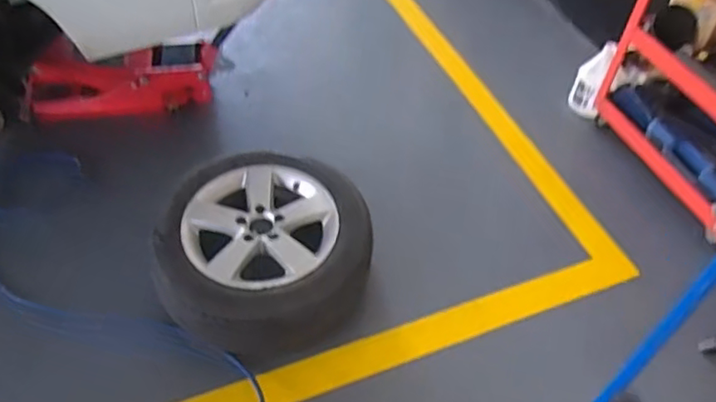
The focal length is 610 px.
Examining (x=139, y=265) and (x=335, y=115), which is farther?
(x=335, y=115)

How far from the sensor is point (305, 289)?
156.1cm

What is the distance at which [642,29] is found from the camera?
1909mm

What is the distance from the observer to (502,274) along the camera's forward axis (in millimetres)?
1914

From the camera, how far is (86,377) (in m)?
1.828

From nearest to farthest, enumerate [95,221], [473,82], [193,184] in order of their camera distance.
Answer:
1. [193,184]
2. [95,221]
3. [473,82]

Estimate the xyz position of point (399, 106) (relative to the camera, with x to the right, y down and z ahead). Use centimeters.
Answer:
(16.6, -37.2, 240.5)

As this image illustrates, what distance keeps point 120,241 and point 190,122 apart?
1.519 feet

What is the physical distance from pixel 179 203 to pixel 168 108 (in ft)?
1.835

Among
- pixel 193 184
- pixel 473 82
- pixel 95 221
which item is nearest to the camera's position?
pixel 193 184

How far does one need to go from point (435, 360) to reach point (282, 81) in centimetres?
128.4

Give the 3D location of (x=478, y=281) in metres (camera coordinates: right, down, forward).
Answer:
(0.378, 0.252, 1.919)

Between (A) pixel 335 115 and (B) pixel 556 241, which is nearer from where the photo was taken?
(B) pixel 556 241

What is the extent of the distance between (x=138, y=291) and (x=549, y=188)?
1.360 metres

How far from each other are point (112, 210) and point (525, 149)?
4.525 ft

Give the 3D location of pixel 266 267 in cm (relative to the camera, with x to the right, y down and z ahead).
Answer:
(-23.5, 16.9, 155.7)

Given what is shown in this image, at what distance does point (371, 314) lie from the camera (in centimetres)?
187.1

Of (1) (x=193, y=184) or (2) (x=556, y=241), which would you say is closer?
(1) (x=193, y=184)

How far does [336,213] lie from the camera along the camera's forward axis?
1651 mm

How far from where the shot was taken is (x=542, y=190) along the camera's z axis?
79.50 inches

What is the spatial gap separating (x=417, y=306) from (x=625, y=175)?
919 mm

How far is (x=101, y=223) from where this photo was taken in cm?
188.7

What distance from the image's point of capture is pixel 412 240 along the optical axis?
198.3 centimetres
